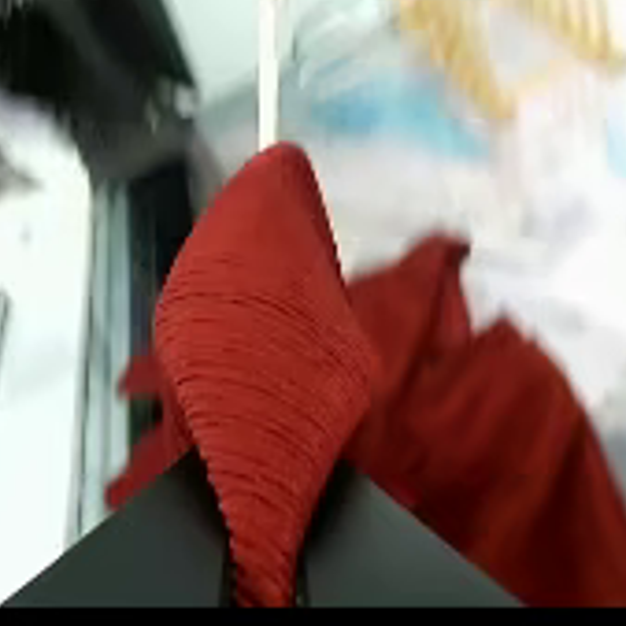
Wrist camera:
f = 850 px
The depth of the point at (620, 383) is 49.5 cm.
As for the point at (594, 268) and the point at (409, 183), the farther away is the point at (409, 183).
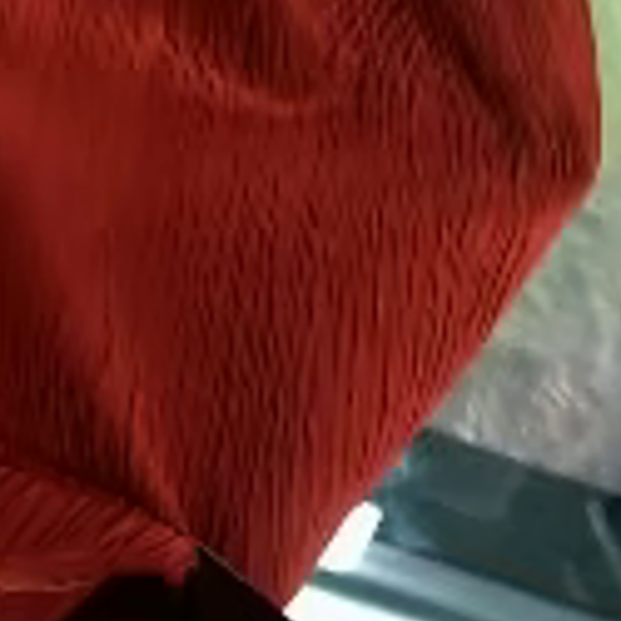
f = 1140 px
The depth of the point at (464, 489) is 37.2 cm.
